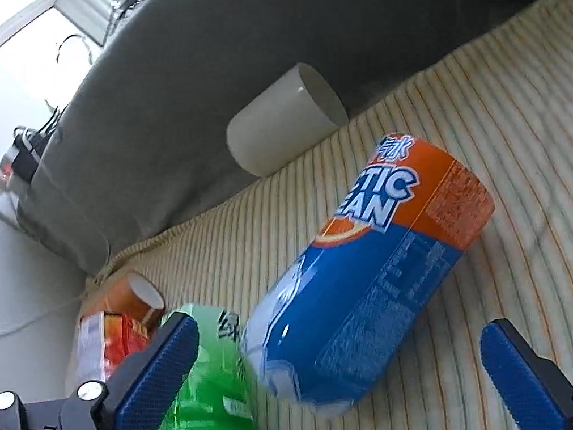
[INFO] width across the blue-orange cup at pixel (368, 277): 55 mm.
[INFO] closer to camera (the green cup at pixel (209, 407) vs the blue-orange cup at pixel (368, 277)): The blue-orange cup.
